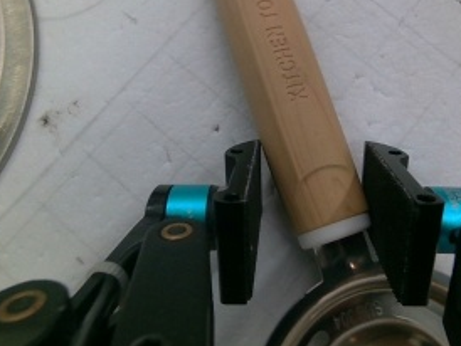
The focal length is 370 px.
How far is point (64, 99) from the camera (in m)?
0.112
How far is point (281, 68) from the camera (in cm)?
8.8
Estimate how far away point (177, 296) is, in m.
0.050
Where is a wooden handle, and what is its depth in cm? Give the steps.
Pixel: (310, 163)
Endpoints: (248, 96), (318, 72)
Apparent span = √((318 - 248)² + (96 - 72)²) = 74 px
Physical span ≈ 1.8 cm
Distance from the camera = focal length × physical span / apparent span = 370 × 1.8 / 74 = 9.0 cm
